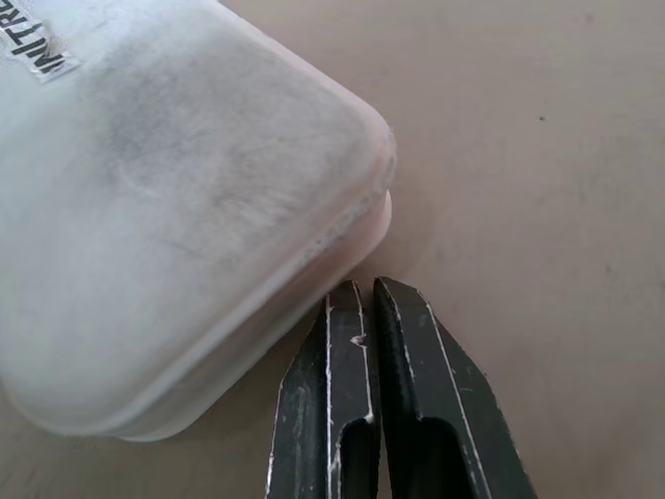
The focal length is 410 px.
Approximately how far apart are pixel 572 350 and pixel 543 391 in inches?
0.48

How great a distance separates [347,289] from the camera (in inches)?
3.36

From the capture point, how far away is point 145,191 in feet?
0.270

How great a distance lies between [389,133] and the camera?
3.18 inches

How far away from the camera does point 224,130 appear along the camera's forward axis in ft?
0.279

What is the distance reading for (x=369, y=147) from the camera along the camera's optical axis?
0.077 m

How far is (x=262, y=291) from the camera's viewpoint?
2.80 inches

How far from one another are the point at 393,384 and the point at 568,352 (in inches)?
1.91

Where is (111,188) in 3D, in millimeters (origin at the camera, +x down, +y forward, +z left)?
(-13, 85, 45)

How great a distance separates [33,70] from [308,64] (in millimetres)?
73

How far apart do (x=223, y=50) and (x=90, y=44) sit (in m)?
0.038

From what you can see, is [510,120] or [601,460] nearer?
[601,460]

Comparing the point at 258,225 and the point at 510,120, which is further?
the point at 510,120

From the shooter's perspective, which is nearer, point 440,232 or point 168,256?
point 168,256

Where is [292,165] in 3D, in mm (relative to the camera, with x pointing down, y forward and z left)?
(-16, 78, 7)

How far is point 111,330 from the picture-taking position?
0.070m

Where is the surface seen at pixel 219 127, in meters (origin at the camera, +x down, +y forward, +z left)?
(-0.026, 0.086, 0.023)

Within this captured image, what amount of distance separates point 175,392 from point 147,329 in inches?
0.54

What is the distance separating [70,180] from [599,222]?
12.8 cm

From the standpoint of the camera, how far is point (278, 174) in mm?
78

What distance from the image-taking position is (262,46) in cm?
9.4
